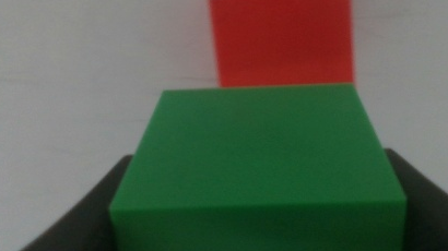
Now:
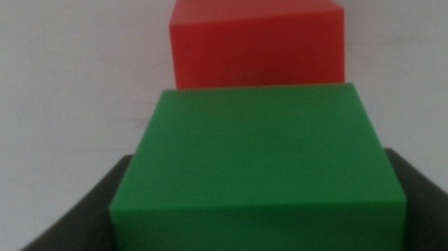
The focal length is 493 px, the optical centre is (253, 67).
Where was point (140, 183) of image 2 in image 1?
on the gripper
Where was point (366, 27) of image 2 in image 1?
[366, 4]
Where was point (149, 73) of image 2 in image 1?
[182, 52]
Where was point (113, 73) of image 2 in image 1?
[152, 53]
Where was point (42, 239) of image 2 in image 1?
on the gripper
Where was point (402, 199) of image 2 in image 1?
on the gripper
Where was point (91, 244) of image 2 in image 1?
on the gripper
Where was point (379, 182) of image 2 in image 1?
on the gripper
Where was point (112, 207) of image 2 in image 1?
on the gripper
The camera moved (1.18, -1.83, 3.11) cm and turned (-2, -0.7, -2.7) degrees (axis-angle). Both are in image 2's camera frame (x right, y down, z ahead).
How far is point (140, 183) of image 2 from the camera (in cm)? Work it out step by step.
In image 1: it moves with the camera, so can't triangulate
Depth by eye ~ 9.6 cm
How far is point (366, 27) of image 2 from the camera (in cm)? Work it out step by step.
In image 1: (366, 4)
Lens distortion: small
With the camera's turn undone = (366, 4) rotated by (2, 0.7, 2.7) degrees = (376, -8)
Parallax in y = -8 - 27 = -35 px
Pixels from centre = -8 - 67 = -75 px
Depth = (focal length * move down - pixels from centre * move ahead) / parallax = (493 * (-1.83) - (-75) * 3.11) / (-35) = (-902.19 - (-233.25)) / (-35) = -668.94 / (-35) = 19.1 cm
